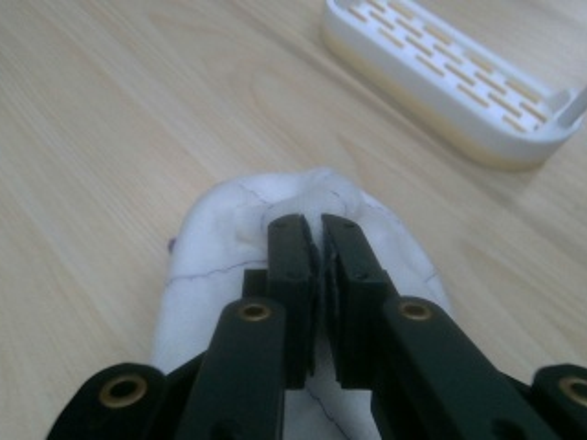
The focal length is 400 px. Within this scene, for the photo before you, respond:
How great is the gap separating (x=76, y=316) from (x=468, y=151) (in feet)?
0.701

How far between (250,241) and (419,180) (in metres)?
0.120

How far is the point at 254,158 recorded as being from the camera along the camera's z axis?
0.704 feet

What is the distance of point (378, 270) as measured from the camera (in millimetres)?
84

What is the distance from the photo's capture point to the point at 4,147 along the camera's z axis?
204 mm

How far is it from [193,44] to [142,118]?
0.225ft

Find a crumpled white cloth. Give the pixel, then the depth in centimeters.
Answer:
(206, 248), 13.3 centimeters

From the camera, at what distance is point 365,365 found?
0.080 m

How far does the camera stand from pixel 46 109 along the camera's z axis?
0.219m

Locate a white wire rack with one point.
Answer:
(444, 77)

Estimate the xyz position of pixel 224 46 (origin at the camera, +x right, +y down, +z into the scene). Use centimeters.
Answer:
(-4.5, -11.3, 25.7)

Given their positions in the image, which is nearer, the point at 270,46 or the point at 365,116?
the point at 365,116

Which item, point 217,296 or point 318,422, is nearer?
point 318,422

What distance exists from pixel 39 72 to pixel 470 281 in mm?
268

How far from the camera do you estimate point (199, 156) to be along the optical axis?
213mm

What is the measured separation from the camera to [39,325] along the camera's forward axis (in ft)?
0.536

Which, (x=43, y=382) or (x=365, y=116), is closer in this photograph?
(x=43, y=382)

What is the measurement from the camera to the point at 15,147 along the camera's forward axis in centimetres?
20.4

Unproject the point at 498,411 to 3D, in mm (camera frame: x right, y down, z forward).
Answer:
(26, 24, 51)
